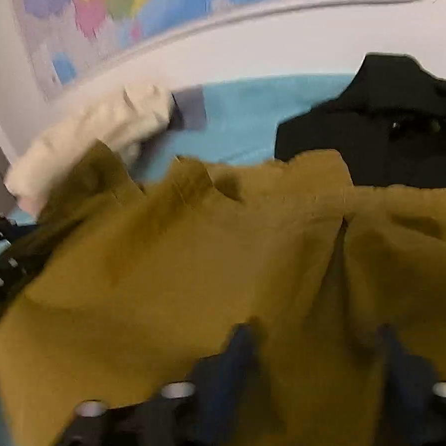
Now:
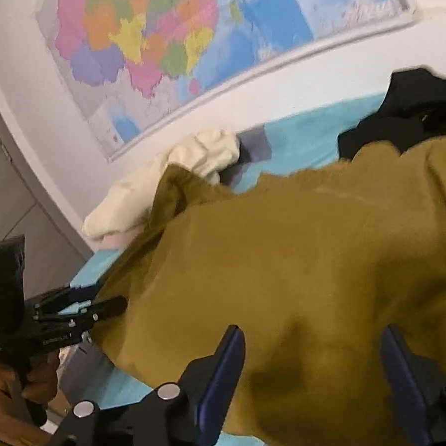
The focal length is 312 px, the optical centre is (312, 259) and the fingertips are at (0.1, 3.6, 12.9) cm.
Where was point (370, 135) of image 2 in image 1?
[315, 135]
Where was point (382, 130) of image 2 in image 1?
[336, 130]
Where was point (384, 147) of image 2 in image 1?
[330, 162]
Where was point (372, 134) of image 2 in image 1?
[319, 134]
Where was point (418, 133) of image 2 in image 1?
[380, 144]
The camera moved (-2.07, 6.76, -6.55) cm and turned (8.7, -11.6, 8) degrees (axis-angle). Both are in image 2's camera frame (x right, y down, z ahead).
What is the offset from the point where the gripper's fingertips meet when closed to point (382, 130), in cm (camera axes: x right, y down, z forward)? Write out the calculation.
In image 1: (336, 130)
Lens distortion: too large to triangulate
Depth by eye: about 31.5 cm
Right of the camera: about 7.7 cm
Down from the camera: about -14.1 cm
Offset = (right, down, depth) - fingertips = (7.7, -14.1, 31.5) - (0.1, 3.6, 12.9) = (7.6, -17.7, 18.6) cm
Would closing now pinch that exact spot? no
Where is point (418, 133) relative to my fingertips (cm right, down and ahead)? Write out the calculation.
In image 1: (380, 144)
Lens distortion: too large to triangulate
Depth by eye: about 28.8 cm
Right of the camera: about 10.9 cm
Down from the camera: about -12.9 cm
Offset = (right, down, depth) - fingertips = (10.9, -12.9, 28.8) - (0.1, 3.6, 12.9) = (10.8, -16.5, 15.9) cm
Would closing now pinch that exact spot? no
